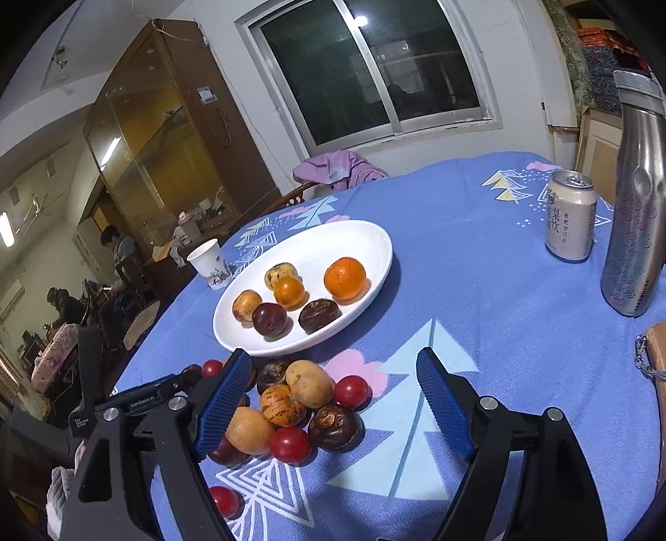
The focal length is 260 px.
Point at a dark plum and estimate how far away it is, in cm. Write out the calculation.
Location: (269, 319)
Endpoints: (257, 307), (284, 333)
Size in the image = √((284 - 257)² + (333 - 307)²) = 37 px
Physical size ≈ 4.2 cm
Distance from the camera = focal length × physical size / size in the image = 260 × 4.2 / 37 = 29.5 cm
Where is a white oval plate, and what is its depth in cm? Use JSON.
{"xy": [366, 241], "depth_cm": 35.1}
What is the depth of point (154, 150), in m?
1.107
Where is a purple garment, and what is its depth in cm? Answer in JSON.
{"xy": [337, 168], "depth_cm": 109.0}
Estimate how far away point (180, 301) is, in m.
0.497
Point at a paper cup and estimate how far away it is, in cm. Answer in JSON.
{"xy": [209, 263], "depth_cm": 44.6}
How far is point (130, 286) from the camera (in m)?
1.596
